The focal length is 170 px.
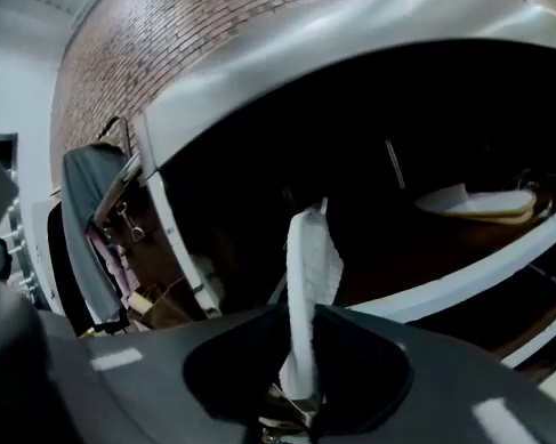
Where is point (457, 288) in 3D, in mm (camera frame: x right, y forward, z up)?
(186, 118, -73)

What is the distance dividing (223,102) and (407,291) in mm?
257

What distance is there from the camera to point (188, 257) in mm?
175

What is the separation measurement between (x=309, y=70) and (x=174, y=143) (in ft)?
0.431

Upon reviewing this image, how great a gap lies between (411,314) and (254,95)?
252mm

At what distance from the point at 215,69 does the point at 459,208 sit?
0.400 meters

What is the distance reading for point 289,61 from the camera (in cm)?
9.5

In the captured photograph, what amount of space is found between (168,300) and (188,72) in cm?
25.5

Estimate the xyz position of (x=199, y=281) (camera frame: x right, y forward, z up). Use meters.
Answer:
(-0.086, 0.177, -0.063)

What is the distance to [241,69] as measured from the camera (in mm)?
107

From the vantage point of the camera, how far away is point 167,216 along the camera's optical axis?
17.1cm

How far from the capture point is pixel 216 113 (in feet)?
0.402

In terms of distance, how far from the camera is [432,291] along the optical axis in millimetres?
133

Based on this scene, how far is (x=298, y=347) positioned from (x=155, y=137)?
0.715 ft

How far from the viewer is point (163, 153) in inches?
5.92

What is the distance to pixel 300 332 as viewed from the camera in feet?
0.300

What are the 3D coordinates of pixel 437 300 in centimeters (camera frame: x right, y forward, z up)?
(16.4, 12.6, -8.6)

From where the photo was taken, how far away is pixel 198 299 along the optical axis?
18.1 cm
